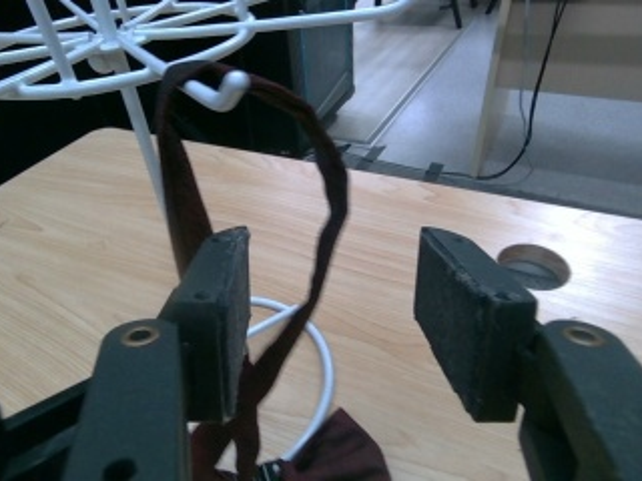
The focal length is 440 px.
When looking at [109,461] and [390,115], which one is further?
[390,115]

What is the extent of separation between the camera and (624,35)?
1132 mm

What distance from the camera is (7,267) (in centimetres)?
36.6

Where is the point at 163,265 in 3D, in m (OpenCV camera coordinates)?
(-0.131, 0.021, 0.355)

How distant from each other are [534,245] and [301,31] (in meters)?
1.36

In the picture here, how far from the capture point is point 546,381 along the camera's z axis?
67mm

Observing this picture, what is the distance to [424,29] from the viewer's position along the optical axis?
9.653 ft

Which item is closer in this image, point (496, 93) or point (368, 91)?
point (496, 93)

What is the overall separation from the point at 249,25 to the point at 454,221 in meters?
0.28

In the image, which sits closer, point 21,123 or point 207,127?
point 21,123

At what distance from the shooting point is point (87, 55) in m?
0.14

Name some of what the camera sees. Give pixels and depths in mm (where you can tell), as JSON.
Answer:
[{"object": "hook", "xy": [221, 91]}, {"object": "bow", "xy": [348, 451], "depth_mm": 223}]

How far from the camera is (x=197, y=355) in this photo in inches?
2.81

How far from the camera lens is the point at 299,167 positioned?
0.46m

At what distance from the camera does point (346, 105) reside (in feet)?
6.94

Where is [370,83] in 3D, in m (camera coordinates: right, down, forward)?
(0.255, -0.830, 2.307)

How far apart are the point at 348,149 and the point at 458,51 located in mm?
1249
